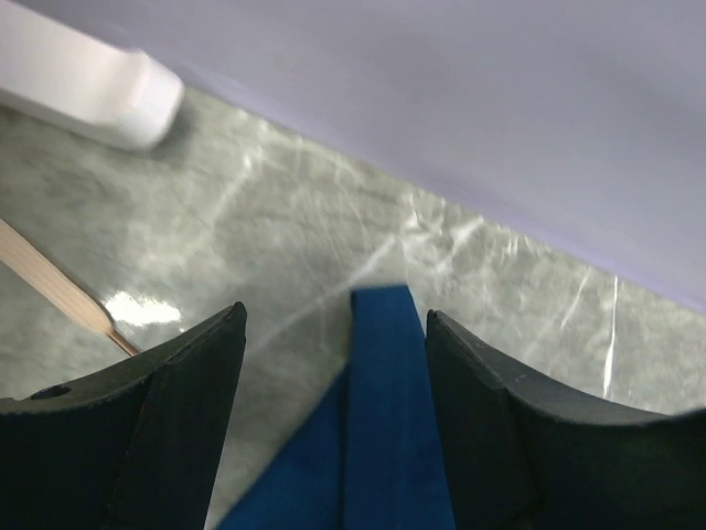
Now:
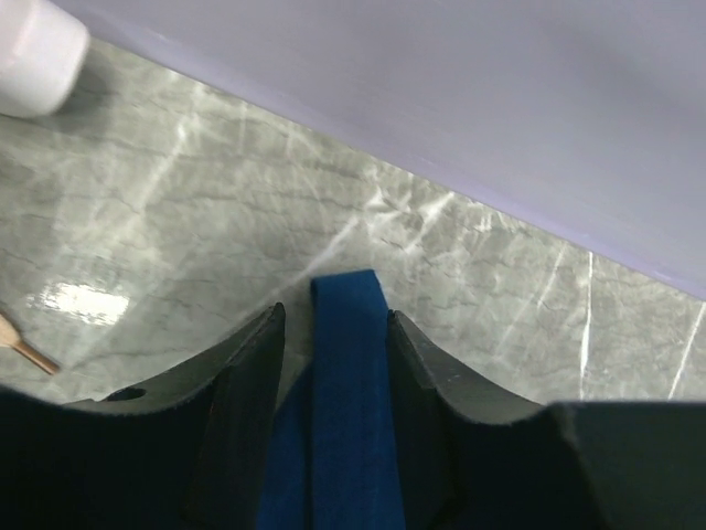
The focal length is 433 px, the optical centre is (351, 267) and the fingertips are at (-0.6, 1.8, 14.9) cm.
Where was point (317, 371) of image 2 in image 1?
[353, 372]
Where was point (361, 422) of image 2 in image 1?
[391, 420]
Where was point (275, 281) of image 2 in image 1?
[320, 290]
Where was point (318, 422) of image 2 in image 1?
[353, 417]
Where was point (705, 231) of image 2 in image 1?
out of view
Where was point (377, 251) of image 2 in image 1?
[411, 268]
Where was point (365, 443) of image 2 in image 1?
[394, 440]
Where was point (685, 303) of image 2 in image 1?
out of view
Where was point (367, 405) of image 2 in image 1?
[398, 406]
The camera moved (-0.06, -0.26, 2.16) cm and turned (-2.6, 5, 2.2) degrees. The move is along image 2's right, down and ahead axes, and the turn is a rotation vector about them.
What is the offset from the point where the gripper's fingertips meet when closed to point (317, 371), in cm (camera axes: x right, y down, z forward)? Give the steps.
Match in image 1: (353, 372)
Lens distortion: small
Corrected for the turn = (353, 372) rotated by (2.6, -5, -2.2) degrees = (319, 352)
Parallax in y = 352 − 371 = -19 px
Pixels from centre = 352 − 267 = 85 px
Depth = (focal length × move down − pixels from centre × move ahead) ÷ parallax = (433 × (-0.26) − 85 × 2.16) ÷ (-19) = (-112.58 − 183.6) ÷ (-19) = -296.18 ÷ (-19) = 15.6 cm
Right of the camera = (x − centre x) × depth ÷ focal length = (317 − 351) × 15.6 ÷ 433 = -1.2 cm
Down from the camera = (y − centre y) × depth ÷ focal length = (371 − 267) × 15.6 ÷ 433 = 3.7 cm
From the fingertips = (right, down, depth) − fingertips = (-1.2, 3.7, 15.6) − (-0.6, 1.8, 14.9) = (-0.6, 1.9, 0.7) cm
Would closing now pinch that exact spot? maybe
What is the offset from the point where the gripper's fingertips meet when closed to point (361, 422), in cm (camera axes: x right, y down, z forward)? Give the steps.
Match in image 1: (391, 420)
Lens distortion: small
Corrected for the turn = (391, 420) rotated by (2.6, -5, -2.2) degrees = (358, 397)
Parallax in y = 397 − 422 = -25 px
Pixels from centre = 397 − 267 = 130 px
Depth = (focal length × move down − pixels from centre × move ahead) ÷ parallax = (433 × (-0.26) − 130 × 2.16) ÷ (-25) = (-112.58 − 280.8) ÷ (-25) = -393.38 ÷ (-25) = 15.7 cm
Right of the camera = (x − centre x) × depth ÷ focal length = (361 − 351) × 15.7 ÷ 433 = 0.4 cm
Down from the camera = (y − centre y) × depth ÷ focal length = (422 − 267) × 15.7 ÷ 433 = 5.6 cm
From the fingertips = (right, down, depth) − fingertips = (0.4, 5.6, 15.7) − (-0.6, 1.8, 14.9) = (1.0, 3.8, 0.8) cm
Would closing now pinch that exact spot? no
